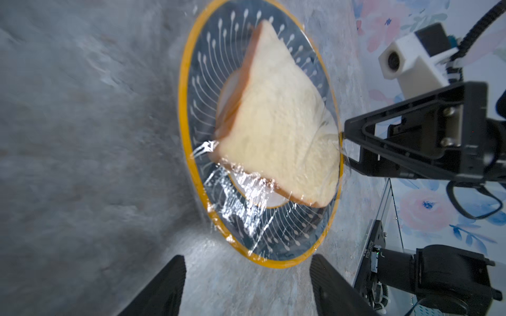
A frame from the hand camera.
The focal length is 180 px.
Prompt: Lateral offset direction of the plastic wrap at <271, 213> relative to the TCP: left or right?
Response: right

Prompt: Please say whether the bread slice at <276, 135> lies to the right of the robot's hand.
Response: yes

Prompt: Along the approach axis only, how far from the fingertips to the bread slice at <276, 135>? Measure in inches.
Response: 2.0 in

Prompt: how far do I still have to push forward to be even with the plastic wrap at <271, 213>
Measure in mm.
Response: 40 mm

